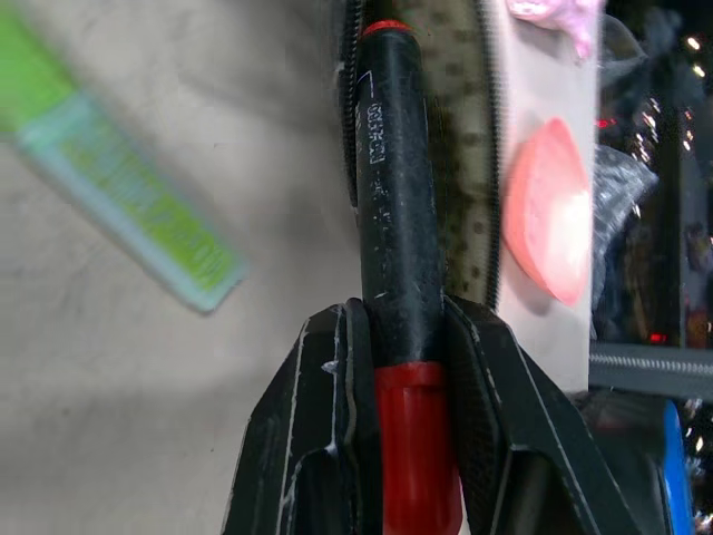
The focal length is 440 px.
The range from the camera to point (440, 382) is eight centimetres.
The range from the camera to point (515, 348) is seven centimetres.
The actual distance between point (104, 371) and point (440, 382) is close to twelve centimetres.
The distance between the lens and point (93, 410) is fourteen centimetres.
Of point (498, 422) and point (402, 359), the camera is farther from point (402, 359).
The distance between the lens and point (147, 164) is sixteen centimetres.
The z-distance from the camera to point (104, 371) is fourteen centimetres.
